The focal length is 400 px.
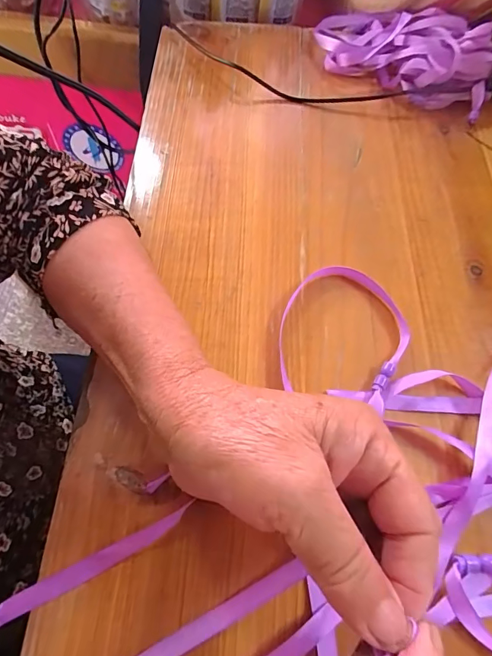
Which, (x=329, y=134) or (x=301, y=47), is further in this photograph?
(x=301, y=47)

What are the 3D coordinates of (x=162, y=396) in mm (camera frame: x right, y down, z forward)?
(-35, 28, 166)

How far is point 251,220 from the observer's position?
0.31 m

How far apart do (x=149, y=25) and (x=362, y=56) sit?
260 millimetres

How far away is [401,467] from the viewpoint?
0.15m

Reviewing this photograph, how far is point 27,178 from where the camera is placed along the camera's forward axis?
0.773ft

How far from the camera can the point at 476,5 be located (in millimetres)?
428

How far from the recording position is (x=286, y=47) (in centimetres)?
40.6

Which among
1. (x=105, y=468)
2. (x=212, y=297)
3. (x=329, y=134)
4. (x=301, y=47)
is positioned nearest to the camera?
(x=105, y=468)

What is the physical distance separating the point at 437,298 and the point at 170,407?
0.716 feet

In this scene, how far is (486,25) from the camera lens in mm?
373

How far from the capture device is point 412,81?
0.37 meters

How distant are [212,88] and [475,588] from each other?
429 mm

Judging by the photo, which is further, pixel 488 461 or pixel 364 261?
pixel 364 261

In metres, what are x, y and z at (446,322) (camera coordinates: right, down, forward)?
(0.139, -0.004, 0.283)

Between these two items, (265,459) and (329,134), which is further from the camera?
(329,134)

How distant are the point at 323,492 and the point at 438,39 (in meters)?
0.42

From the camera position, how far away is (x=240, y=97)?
37.5 centimetres

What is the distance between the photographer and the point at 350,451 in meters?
0.15

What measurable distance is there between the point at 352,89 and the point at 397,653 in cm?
43.8

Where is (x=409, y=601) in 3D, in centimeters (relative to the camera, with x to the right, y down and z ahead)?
(5.6, 9.4, 14.2)

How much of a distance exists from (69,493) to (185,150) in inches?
10.90

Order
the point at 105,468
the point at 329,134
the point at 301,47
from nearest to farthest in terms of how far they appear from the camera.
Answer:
the point at 105,468 → the point at 329,134 → the point at 301,47
